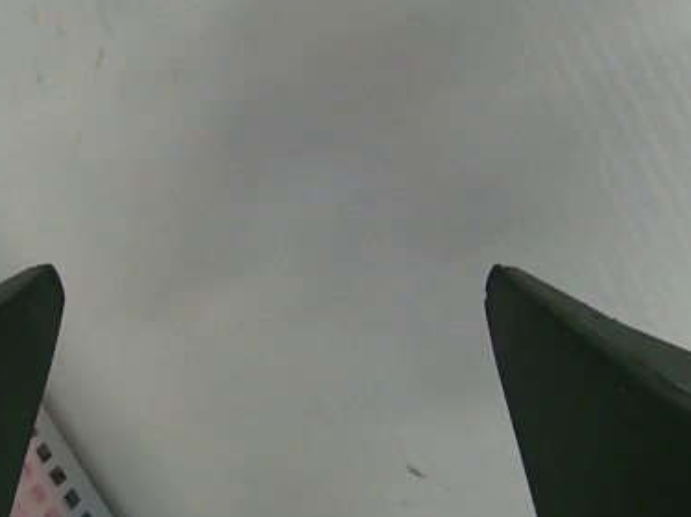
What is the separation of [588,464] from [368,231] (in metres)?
0.127

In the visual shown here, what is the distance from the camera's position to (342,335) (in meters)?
0.242

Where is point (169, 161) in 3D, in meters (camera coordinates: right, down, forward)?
(-0.061, -0.034, 0.246)

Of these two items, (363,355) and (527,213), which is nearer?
(527,213)

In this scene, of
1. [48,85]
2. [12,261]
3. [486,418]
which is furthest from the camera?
[12,261]

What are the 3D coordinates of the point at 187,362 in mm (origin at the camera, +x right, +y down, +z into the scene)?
(-59, 39, 269)

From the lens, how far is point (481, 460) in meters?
0.238

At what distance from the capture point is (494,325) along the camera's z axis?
153 millimetres

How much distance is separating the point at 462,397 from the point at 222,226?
0.314ft

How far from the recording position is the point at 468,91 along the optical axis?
0.666 feet

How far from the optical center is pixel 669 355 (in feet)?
0.336

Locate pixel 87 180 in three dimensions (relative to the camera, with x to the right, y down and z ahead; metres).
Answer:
(-0.096, -0.029, 0.260)

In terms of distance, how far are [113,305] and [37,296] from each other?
0.474 ft

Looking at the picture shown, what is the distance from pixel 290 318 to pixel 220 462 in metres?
0.071

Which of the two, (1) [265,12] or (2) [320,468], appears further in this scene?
(2) [320,468]

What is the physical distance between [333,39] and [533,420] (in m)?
0.128

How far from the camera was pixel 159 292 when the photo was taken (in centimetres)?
26.4

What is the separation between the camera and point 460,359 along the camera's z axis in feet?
0.755

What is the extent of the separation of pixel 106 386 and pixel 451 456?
138mm

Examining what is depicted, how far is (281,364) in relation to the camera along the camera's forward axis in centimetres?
25.4

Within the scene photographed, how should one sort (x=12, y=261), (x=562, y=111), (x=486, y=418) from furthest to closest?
(x=12, y=261) > (x=486, y=418) > (x=562, y=111)

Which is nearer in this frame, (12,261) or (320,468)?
(320,468)

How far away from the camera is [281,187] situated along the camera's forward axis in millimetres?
233
